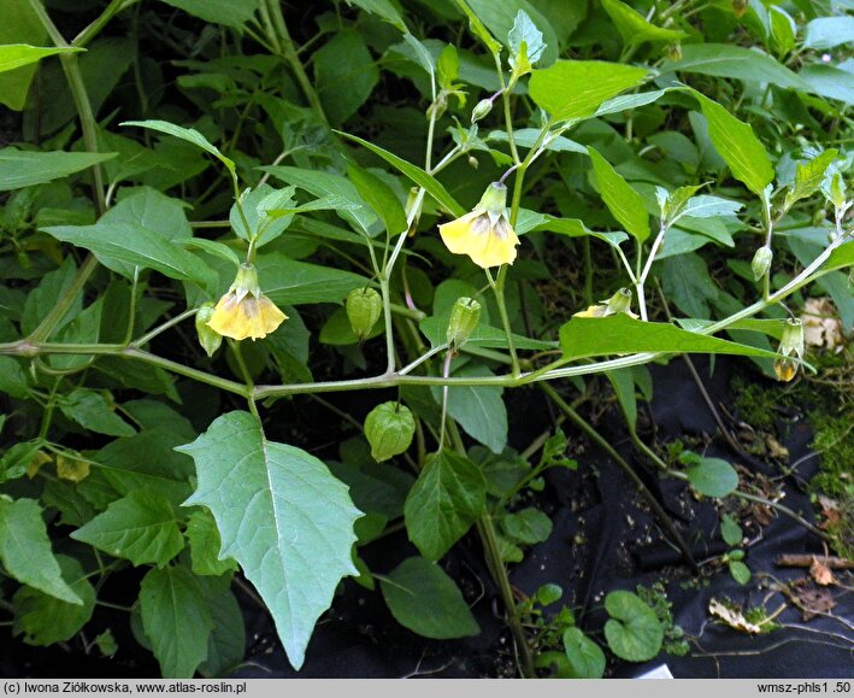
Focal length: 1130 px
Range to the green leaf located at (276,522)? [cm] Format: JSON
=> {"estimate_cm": 27.5}
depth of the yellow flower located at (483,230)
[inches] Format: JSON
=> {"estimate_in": 11.4}
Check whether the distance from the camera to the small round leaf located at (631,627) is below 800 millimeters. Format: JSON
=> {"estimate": true}
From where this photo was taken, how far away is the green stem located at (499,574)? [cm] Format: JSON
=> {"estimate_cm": 44.0}
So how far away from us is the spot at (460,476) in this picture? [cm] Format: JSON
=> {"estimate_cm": 37.6}
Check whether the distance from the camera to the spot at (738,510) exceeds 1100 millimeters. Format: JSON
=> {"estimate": false}
